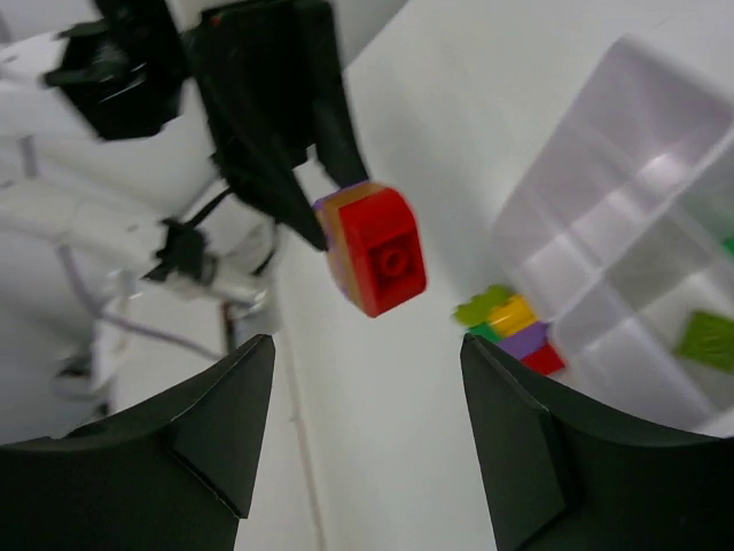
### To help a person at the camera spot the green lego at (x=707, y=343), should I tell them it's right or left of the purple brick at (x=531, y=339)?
right

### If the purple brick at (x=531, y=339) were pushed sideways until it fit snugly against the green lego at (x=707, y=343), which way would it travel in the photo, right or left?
right

